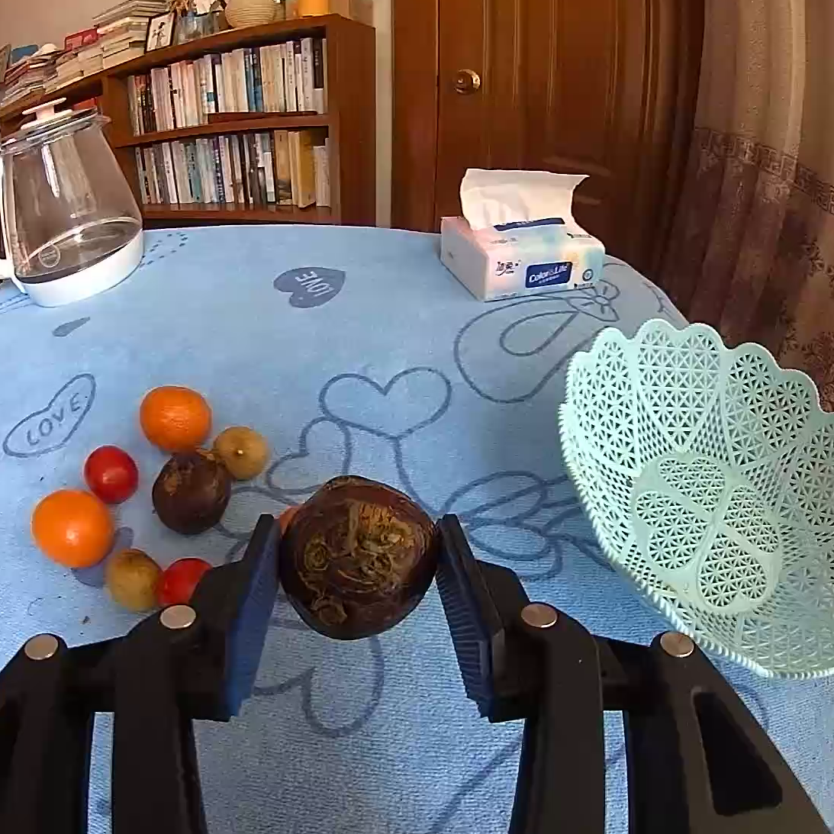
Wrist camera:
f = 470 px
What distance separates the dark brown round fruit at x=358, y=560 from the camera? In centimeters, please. 10.3
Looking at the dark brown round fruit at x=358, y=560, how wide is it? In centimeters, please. 4.0
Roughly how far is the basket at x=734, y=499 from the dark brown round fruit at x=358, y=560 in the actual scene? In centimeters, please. 23.2
